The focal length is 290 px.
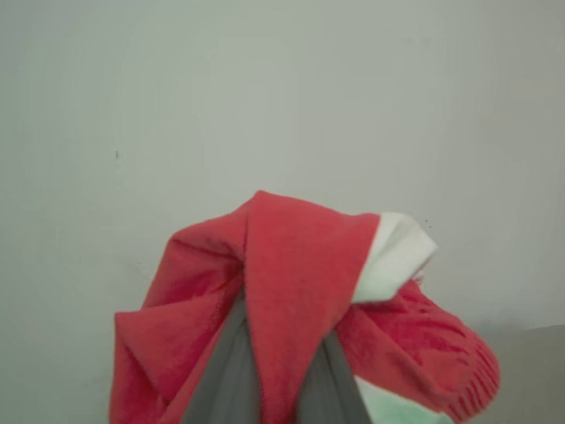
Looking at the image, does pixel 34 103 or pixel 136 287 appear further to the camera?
pixel 136 287

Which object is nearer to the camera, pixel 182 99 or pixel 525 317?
pixel 182 99

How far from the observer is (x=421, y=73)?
17.95 inches

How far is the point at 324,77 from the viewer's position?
42.5 centimetres

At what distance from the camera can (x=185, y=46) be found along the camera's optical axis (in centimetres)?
37.4

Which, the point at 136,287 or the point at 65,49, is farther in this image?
the point at 136,287

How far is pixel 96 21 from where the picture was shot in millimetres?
343

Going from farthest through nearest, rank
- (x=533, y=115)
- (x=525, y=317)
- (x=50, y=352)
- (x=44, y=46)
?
(x=525, y=317) → (x=533, y=115) → (x=50, y=352) → (x=44, y=46)

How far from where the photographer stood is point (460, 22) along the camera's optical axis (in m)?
0.447

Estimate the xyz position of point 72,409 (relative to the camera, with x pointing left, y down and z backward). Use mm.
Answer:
(373, 348, -463)

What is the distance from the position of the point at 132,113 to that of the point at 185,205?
5.39 inches

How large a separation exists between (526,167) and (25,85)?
82.1 centimetres

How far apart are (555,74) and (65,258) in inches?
34.72

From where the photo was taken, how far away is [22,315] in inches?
15.83

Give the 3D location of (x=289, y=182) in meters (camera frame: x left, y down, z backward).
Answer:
(-0.010, -0.046, -0.453)

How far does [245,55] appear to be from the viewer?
0.393 meters

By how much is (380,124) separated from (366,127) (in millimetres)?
25

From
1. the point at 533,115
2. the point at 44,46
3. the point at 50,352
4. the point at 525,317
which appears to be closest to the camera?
the point at 44,46

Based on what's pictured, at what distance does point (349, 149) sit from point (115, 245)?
0.384m

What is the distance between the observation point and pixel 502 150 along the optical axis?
53.0cm

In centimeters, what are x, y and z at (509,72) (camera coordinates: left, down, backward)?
(-39.1, -24.1, -49.1)

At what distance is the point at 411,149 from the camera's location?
48.6cm

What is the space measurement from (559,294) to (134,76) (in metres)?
1.070
